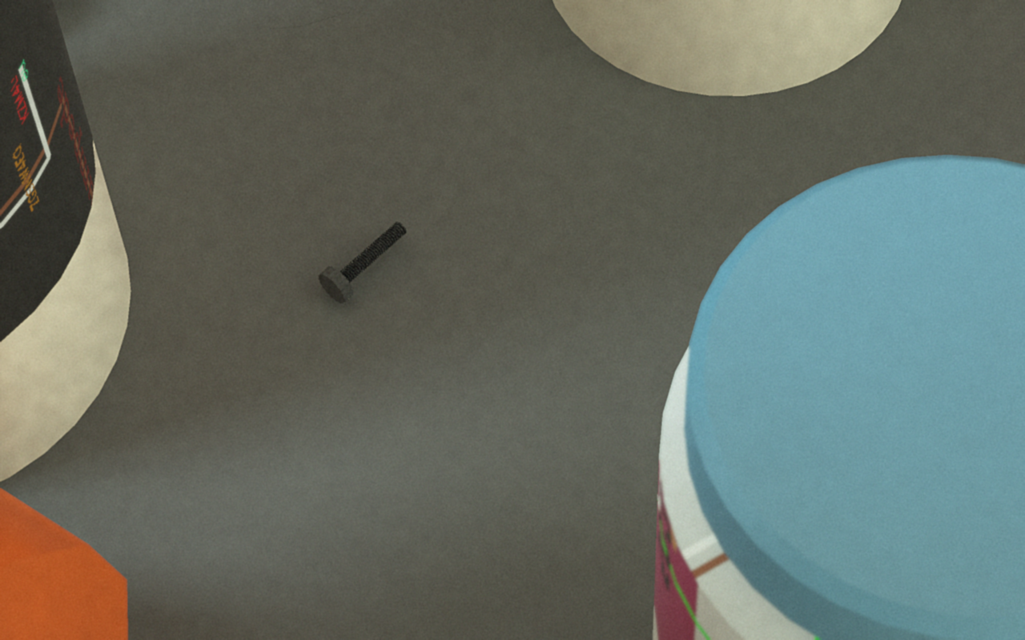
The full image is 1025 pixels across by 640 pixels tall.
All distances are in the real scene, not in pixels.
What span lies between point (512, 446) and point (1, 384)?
0.303 feet

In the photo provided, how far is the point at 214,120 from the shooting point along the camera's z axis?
0.514 metres

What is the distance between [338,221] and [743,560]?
0.703ft

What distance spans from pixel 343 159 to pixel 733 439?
222mm

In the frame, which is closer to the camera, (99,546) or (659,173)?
(99,546)

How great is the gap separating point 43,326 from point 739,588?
0.182 meters

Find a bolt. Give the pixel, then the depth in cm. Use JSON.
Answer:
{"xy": [343, 278], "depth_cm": 48.5}

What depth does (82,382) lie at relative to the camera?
0.474 m

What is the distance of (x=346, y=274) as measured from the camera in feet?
1.601

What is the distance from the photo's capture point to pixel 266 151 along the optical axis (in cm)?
50.9

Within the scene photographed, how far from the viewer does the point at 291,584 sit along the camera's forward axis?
1.510ft

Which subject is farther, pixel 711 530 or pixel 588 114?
pixel 588 114

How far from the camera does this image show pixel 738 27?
19.45 inches

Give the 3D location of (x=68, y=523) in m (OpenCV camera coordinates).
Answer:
(-0.080, 0.037, 0.468)

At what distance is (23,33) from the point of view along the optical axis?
40.6cm

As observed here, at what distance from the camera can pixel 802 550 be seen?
290 millimetres

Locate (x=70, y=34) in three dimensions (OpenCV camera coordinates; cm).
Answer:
(-9.0, -5.8, 52.6)

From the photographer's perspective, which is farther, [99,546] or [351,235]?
[351,235]
